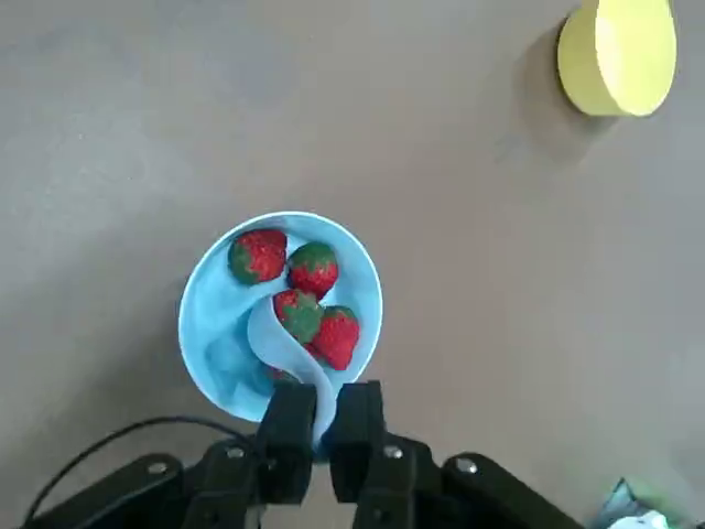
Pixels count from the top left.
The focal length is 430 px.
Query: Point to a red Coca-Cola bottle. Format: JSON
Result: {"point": null}
Query: Next, the distance between pixel (180, 265) and pixel (21, 468). [centimeters] Format: JSON
Result: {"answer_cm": 13.4}
Query: If you measured straight from pixel (261, 397) to the strawberry near (299, 314) with a ruler, what would you get (centimeters)? Format: JSON
Result: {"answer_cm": 5.6}
